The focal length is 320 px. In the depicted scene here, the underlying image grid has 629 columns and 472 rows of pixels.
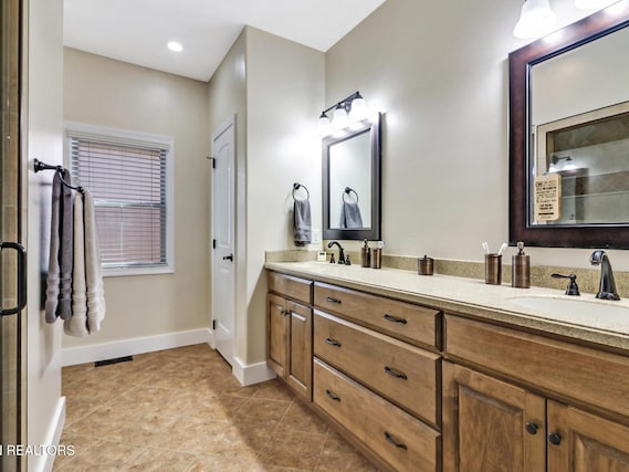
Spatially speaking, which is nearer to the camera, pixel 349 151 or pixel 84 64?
pixel 349 151

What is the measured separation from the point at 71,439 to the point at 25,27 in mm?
2068

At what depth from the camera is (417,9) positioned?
1981 mm

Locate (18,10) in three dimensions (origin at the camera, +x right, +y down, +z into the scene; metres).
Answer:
(-1.03, -0.79, 1.17)

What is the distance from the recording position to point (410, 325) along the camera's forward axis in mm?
1278

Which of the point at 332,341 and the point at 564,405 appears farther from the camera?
the point at 332,341

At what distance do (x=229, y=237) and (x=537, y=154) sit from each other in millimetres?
2354

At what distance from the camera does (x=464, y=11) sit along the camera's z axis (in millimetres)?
1694

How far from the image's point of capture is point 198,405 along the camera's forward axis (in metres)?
2.26

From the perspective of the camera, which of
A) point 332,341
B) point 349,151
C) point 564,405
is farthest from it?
point 349,151

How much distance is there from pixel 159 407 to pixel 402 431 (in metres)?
1.73

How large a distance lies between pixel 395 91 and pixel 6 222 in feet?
6.89

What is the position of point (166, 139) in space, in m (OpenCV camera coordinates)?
(-1.49, -0.97, 3.33)

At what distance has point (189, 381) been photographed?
2.61m

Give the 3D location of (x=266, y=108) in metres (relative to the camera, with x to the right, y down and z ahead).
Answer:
(-0.38, -1.02, 2.59)

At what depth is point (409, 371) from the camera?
4.19ft

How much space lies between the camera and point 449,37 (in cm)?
178

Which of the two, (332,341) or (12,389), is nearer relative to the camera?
(12,389)

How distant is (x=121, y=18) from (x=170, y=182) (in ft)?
4.59

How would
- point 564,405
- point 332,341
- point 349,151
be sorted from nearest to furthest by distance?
point 564,405 < point 332,341 < point 349,151

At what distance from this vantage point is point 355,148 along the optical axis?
8.08 feet

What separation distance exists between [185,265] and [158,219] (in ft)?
1.78

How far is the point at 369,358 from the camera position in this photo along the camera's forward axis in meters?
1.50
